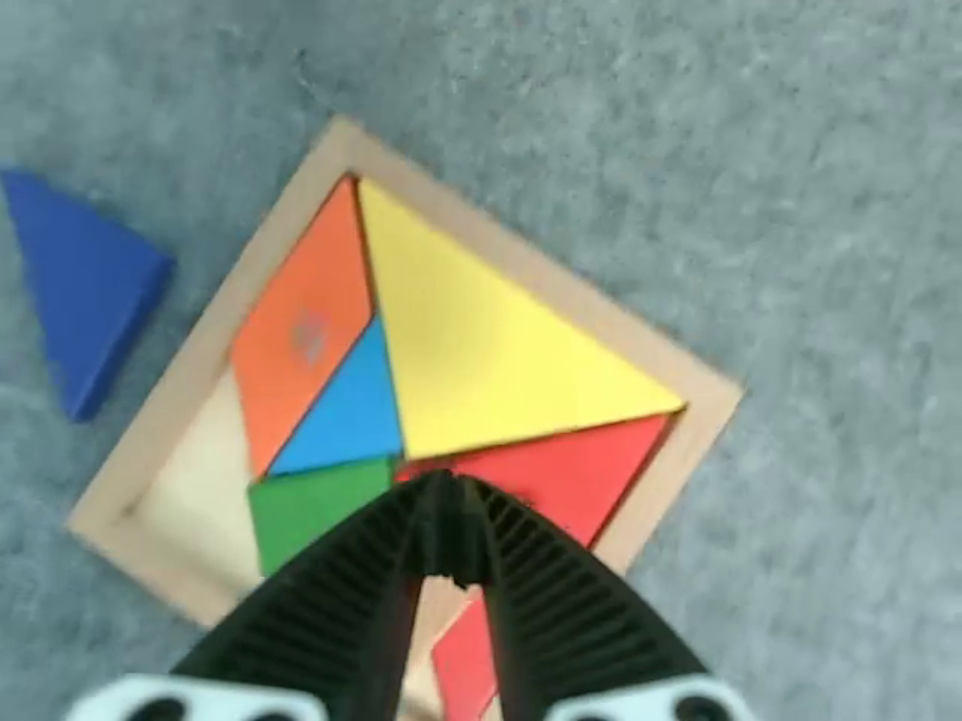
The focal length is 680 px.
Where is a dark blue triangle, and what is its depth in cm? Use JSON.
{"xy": [83, 287], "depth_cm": 17.0}
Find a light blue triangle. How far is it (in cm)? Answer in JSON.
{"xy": [344, 427], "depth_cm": 16.6}
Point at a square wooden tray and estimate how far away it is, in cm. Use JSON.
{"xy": [701, 394], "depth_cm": 16.6}
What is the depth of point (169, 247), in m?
0.178
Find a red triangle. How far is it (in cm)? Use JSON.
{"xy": [570, 466], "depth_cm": 16.5}
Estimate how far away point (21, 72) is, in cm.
18.0
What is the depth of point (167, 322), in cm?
17.8
